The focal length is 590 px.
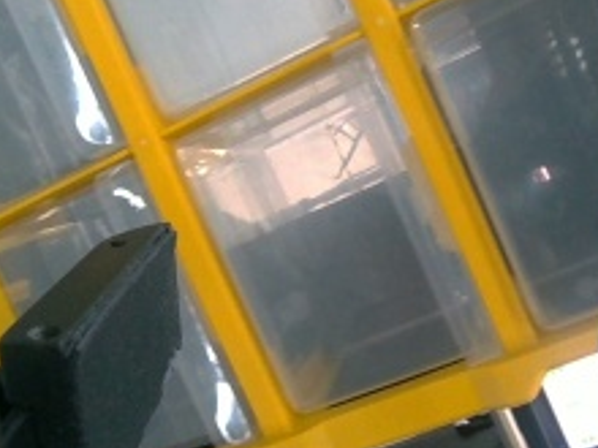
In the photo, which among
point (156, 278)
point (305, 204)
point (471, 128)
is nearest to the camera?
point (156, 278)

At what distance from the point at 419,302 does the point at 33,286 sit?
0.515ft

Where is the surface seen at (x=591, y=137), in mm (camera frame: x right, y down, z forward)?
(93, -28, 182)

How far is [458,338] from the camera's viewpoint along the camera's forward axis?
0.198m

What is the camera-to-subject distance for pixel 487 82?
7.45 inches

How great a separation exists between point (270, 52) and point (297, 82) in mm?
15

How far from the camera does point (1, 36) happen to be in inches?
9.40

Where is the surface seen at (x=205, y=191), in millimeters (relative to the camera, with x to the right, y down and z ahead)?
(-35, -12, 224)

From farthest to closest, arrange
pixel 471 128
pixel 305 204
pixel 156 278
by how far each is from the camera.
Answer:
pixel 305 204, pixel 471 128, pixel 156 278

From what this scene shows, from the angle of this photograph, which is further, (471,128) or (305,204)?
(305,204)

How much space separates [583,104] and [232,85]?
120 millimetres

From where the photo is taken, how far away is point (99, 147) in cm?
22.4

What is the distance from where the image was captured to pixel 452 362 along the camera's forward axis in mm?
208

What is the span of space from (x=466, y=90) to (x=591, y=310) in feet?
0.272

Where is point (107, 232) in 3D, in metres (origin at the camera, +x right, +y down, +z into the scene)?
(-0.075, 0.003, 0.238)

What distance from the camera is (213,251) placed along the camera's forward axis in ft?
0.729

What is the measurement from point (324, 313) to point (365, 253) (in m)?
0.027

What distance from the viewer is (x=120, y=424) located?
3.12 inches

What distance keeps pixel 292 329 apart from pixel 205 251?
0.143 ft

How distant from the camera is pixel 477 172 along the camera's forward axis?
19.3 cm

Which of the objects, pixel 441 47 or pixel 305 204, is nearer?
pixel 441 47

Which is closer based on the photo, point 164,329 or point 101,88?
point 164,329

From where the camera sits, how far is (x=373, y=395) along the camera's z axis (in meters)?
0.215
